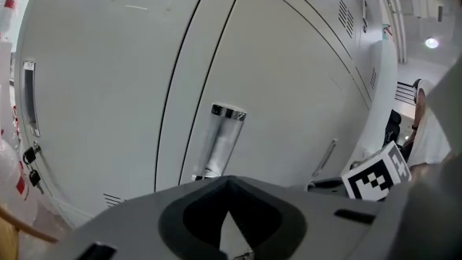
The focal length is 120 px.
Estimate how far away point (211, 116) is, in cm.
12.2
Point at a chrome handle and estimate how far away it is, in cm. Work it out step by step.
Pixel: (221, 139)
Edge pixels: (205, 140), (233, 148)
Apparent size = sqrt((233 - 205)**2 + (148 - 140)**2) = 29 px
Real size ~ 3.5 cm
Depth = focal length * real size / apparent size = 120 * 3.5 / 29 = 14.5 cm
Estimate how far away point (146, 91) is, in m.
0.10
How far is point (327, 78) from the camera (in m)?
0.16
